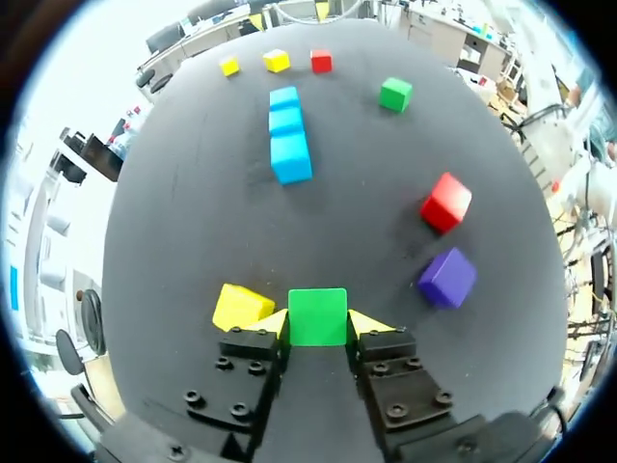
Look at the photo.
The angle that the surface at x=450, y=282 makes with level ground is 0 deg.
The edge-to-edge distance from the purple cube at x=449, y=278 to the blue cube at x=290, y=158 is 117 millimetres.
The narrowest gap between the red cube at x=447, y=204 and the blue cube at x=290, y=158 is 95 millimetres.
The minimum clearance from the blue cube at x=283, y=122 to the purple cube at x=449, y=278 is 152 millimetres.
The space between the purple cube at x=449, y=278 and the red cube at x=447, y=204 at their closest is 21 millimetres.
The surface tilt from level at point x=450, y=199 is 1 deg.
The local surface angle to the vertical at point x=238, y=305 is 87 deg.
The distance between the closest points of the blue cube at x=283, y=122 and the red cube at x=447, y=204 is 121 millimetres.
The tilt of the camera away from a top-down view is 20 deg.
